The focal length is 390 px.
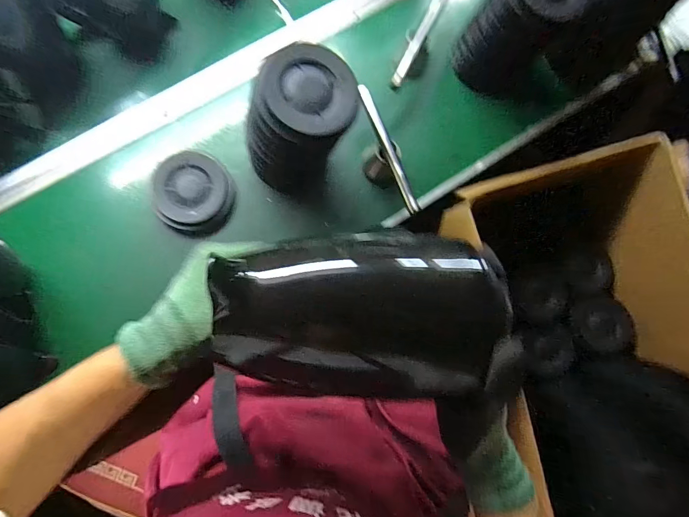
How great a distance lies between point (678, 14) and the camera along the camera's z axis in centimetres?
73.6

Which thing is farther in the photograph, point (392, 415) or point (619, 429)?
point (619, 429)

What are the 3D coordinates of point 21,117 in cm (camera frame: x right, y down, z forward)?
(-48.8, -21.4, 56.0)

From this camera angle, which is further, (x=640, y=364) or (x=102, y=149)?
(x=640, y=364)

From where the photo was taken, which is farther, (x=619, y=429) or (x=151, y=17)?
(x=619, y=429)

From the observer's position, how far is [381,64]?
0.672m

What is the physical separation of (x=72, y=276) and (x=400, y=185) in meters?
0.510

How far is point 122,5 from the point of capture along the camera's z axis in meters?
0.573

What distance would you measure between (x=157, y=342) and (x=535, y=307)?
85.0cm

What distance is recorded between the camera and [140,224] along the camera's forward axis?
59.7cm

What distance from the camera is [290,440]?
439 millimetres

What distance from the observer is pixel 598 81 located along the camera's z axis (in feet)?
2.269

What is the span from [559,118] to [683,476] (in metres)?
0.654

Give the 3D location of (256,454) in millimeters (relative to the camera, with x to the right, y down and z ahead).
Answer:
(-99, 217, 422)

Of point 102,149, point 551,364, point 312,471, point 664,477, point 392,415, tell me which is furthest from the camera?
point 551,364

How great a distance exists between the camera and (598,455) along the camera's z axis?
0.783 m

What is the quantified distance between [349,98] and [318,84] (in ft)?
0.128

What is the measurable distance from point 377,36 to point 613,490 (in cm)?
94.7

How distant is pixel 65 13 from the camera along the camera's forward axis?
0.534 m

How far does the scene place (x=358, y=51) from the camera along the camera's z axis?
67.5 centimetres

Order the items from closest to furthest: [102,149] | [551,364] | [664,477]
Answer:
[102,149], [664,477], [551,364]

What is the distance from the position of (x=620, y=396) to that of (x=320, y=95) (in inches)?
31.23

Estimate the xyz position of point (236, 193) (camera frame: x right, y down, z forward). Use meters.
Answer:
(-0.170, -0.101, 0.598)
